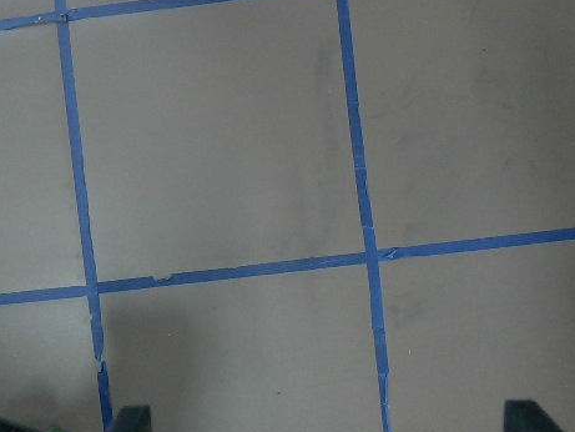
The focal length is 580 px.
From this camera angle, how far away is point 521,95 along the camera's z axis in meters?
0.49

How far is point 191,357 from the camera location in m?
0.50

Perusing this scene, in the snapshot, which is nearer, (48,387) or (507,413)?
(507,413)

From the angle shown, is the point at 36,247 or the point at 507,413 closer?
the point at 507,413

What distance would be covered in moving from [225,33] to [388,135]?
16.5 cm

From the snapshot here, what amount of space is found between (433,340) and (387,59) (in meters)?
0.24

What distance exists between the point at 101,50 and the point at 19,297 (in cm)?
22.6

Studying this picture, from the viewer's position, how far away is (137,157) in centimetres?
49.7

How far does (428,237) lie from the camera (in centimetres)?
49.6

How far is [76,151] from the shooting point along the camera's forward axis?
1.634ft

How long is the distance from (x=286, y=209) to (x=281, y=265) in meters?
0.05

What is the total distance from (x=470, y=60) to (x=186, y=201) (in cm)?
27.0

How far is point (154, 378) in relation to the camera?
503mm

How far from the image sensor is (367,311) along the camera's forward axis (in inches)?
19.65

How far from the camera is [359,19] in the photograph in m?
0.49

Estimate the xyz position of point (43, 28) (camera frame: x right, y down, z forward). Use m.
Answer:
(-0.211, -0.162, 0.495)

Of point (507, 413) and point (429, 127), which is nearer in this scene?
point (507, 413)

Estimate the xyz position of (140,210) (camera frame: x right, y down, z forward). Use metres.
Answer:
(-0.127, -0.005, 0.499)

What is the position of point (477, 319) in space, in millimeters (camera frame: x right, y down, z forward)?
(162, 88, 498)

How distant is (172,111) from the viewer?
496 millimetres

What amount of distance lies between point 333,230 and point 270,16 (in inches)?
7.48
